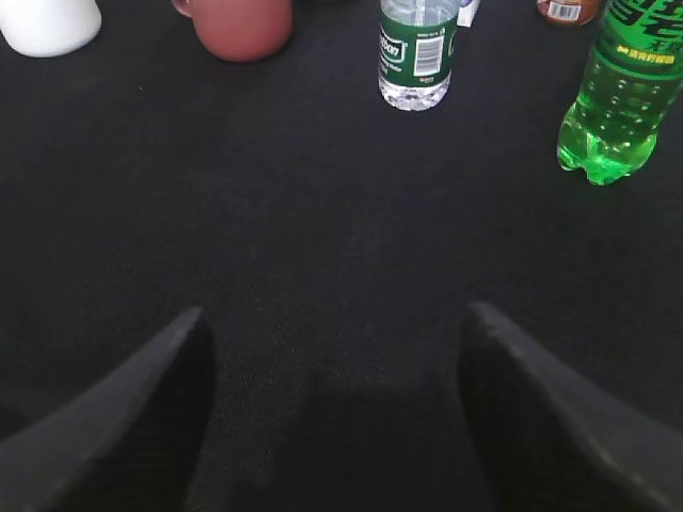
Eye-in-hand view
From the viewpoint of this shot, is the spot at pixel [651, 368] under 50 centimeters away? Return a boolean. True
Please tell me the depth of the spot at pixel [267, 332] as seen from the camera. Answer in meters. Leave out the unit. 0.302
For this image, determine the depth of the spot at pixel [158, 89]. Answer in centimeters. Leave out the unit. 43.6
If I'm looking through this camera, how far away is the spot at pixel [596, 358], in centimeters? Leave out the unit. 28.4
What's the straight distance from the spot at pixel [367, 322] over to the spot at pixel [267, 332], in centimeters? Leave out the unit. 5.8
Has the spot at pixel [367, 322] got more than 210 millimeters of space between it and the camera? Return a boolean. True
